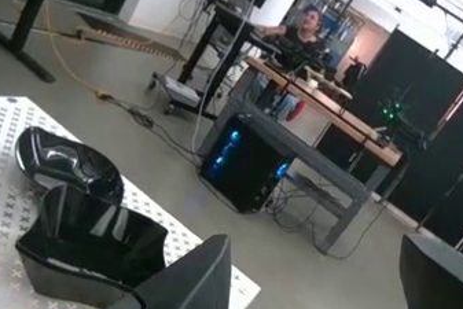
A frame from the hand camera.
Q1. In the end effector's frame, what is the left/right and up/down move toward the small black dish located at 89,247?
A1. To line the gripper up with the small black dish located at 89,247 in its own frame, it should move 14.9 centimetres left and 10.7 centimetres down.

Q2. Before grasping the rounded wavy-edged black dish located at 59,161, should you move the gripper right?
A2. no

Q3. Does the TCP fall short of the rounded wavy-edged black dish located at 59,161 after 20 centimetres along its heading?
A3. yes

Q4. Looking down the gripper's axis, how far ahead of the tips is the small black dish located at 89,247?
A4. 18.7 centimetres more.

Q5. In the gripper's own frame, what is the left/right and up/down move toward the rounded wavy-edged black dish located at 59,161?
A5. Move the gripper 18.9 centimetres left and 6.0 centimetres down.

